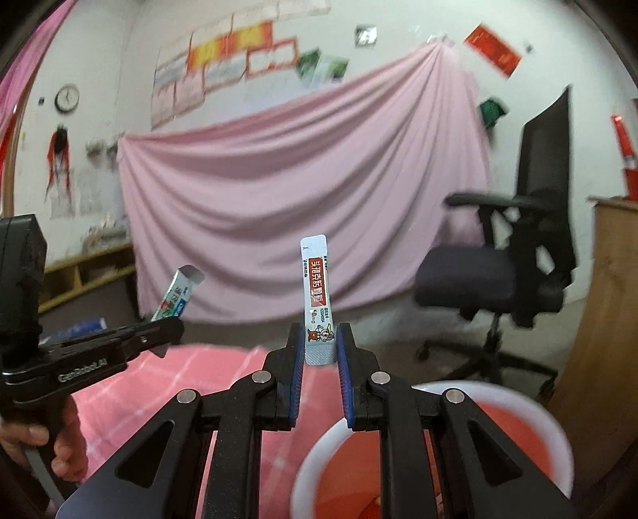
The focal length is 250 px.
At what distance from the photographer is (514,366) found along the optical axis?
0.58 m

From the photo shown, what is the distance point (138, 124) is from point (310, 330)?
1.70 meters

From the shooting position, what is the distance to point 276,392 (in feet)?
0.24

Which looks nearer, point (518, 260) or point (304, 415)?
point (304, 415)

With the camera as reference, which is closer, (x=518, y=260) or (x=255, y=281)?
(x=518, y=260)

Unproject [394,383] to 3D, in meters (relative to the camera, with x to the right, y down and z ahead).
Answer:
(0.026, 0.039, 0.073)

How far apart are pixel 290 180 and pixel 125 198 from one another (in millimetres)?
928

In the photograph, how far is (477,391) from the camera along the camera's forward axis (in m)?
0.22

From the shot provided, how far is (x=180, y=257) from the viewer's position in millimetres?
1099

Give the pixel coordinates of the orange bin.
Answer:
(439,387)

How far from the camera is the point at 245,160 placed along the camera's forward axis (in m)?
0.98

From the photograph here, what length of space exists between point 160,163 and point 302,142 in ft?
2.49

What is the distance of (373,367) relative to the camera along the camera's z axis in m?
0.09

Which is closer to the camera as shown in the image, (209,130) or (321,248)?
(321,248)

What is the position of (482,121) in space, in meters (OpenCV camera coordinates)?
(0.734, -0.639, 0.761)

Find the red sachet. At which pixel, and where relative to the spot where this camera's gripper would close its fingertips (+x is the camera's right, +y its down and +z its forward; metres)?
(317, 296), offset (-0.001, -0.020, 0.004)

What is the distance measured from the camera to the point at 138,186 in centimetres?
101.8

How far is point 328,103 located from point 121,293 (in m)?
1.60

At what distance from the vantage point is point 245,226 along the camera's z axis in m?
1.03
